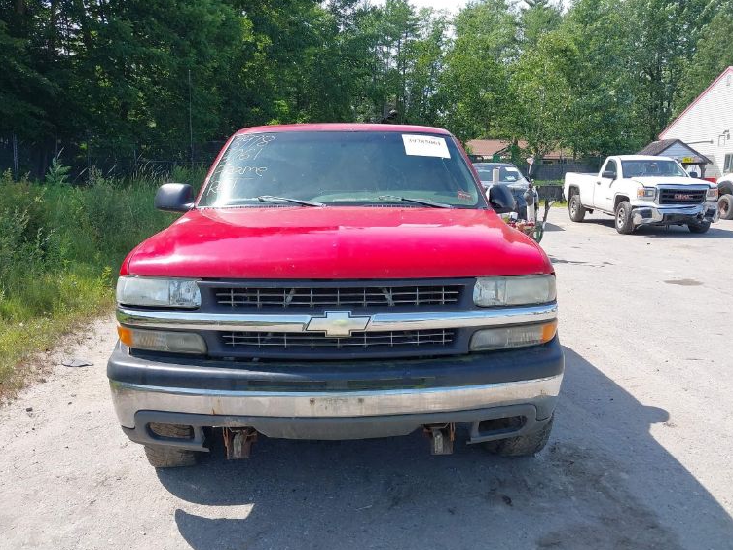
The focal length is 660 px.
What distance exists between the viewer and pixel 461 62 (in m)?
50.0

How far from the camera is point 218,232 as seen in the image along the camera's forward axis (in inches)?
128

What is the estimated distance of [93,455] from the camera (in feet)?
12.5

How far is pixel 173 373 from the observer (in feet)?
9.27

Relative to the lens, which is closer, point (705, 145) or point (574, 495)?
point (574, 495)

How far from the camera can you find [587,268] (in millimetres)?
11088

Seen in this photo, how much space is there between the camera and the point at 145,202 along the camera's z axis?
11460 millimetres

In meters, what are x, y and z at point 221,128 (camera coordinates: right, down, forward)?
(-6.19, -6.26, 28.26)

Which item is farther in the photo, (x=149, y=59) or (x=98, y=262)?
(x=149, y=59)

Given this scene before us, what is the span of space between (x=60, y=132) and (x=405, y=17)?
45087 mm

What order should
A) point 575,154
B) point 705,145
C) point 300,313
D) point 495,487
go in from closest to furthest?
point 300,313 → point 495,487 → point 705,145 → point 575,154

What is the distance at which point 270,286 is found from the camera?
282 cm

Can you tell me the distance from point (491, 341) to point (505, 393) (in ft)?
0.81

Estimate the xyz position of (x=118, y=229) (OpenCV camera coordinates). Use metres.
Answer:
(-3.88, -0.71, 10.33)

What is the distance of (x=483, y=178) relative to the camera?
17.7 meters

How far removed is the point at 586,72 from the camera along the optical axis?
4759 cm

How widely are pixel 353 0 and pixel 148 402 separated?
47.0 metres

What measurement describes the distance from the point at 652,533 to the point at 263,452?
2.07 meters

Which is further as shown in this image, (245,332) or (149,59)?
(149,59)

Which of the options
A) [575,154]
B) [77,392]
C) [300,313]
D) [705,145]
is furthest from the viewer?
[575,154]

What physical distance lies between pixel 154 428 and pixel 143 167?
1610 cm

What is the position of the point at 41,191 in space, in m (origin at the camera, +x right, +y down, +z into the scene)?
(-4.74, -1.22, 9.63)

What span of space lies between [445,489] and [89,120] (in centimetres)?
1886
